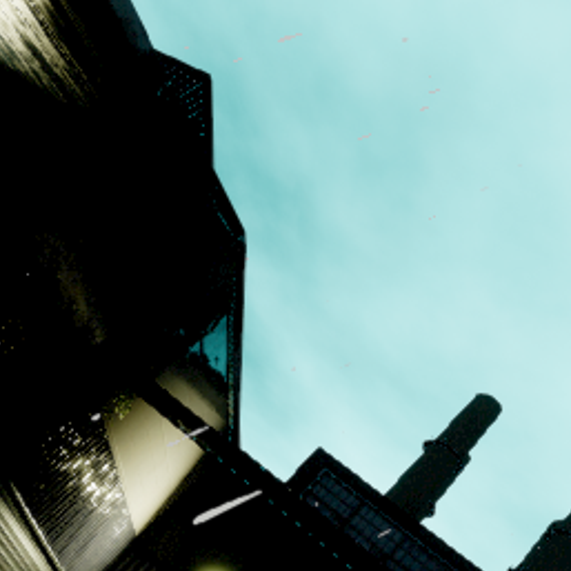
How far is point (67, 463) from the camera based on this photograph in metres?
9.20

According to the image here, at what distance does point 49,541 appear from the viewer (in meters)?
9.95

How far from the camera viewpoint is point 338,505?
54.9ft

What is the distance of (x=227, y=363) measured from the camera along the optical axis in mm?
11691

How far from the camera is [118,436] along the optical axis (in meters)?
9.99

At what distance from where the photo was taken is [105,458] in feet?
32.9

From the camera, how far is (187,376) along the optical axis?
1079 cm

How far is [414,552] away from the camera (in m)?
16.1

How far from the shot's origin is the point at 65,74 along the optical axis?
8.36 meters
